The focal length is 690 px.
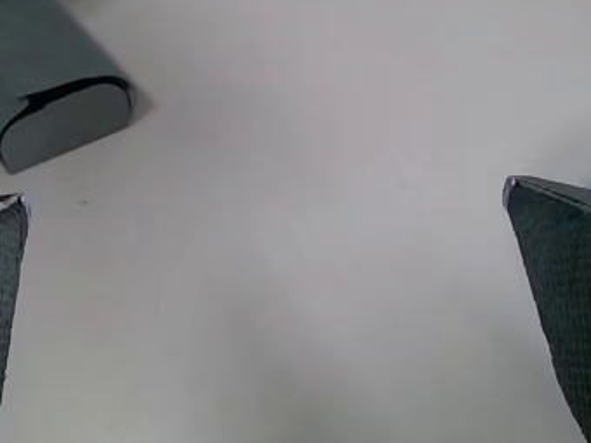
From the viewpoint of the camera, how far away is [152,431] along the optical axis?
0.204 meters

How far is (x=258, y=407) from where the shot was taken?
0.701ft

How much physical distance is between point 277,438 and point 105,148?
0.137m

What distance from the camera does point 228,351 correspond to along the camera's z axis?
8.80 inches

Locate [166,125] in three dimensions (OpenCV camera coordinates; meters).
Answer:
(-0.056, -0.041, 0.291)

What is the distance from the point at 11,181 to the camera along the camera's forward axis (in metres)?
0.258

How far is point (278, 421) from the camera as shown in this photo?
212 millimetres

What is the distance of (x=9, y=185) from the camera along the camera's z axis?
25.7cm

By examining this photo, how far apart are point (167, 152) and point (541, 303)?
205mm

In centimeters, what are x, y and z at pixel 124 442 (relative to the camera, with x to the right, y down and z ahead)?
(-5.0, 6.5, 20.1)

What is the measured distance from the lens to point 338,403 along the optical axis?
0.216 metres

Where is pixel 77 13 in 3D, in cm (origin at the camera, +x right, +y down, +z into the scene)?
(-11.0, -10.6, 33.3)

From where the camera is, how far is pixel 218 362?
221 millimetres

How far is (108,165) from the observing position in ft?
0.889
